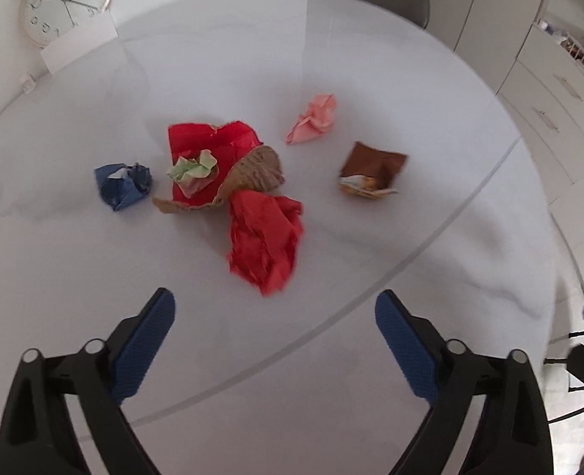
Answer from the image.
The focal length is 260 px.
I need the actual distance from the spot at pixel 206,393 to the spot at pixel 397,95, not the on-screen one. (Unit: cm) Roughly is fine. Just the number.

36

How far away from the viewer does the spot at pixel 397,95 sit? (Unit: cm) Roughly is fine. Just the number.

27

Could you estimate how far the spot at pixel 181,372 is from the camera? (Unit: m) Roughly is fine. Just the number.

0.15

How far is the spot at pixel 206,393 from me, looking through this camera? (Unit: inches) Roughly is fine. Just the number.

6

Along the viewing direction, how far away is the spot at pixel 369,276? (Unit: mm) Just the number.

185

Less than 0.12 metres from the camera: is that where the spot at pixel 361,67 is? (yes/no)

No

